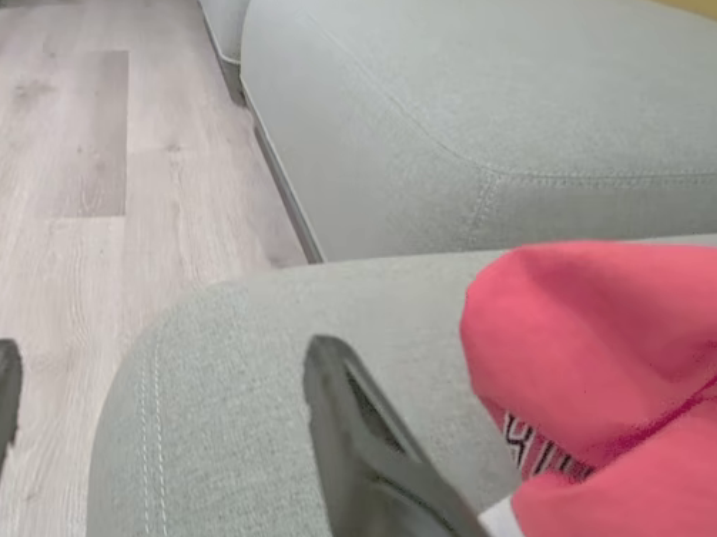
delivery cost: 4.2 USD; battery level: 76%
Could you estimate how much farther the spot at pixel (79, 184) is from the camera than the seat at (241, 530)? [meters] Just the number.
1.015

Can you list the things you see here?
I can see grey upholstered seating, a pinkish-red cloth item, a plank floor and dark gripper fingers.

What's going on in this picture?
A dark gripper is held over a grey upholstered seat with a bunched pinkish-red fabric item on it, next to a pale plank floor.

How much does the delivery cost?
The delivery costs 4.2 USD.

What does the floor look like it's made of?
Light wood or wood-look planks

